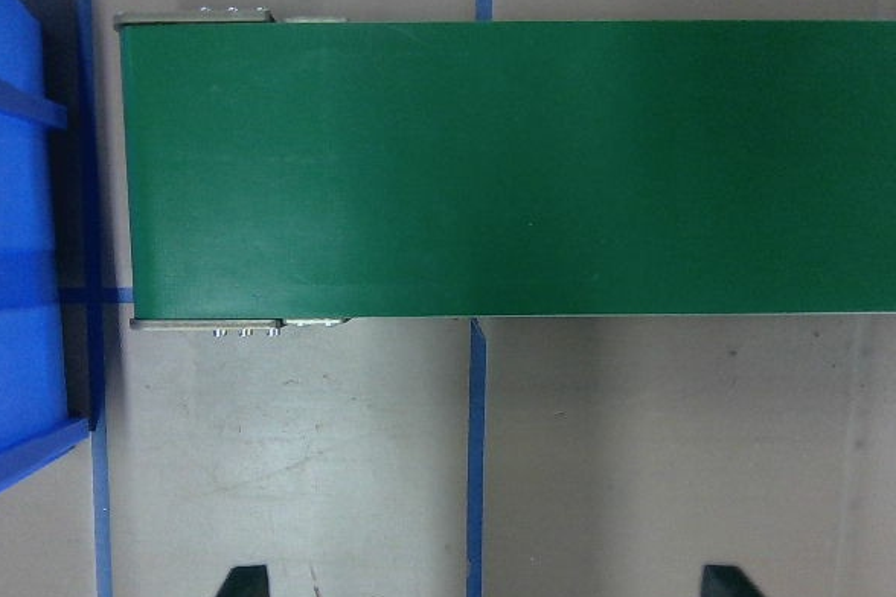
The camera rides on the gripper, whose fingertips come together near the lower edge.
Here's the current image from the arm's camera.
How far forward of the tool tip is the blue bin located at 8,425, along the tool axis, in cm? 21.7 centimeters forward.
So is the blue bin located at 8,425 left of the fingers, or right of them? left
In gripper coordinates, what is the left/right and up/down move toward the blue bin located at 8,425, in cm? 24.5 centimeters left / 2.1 centimeters down.
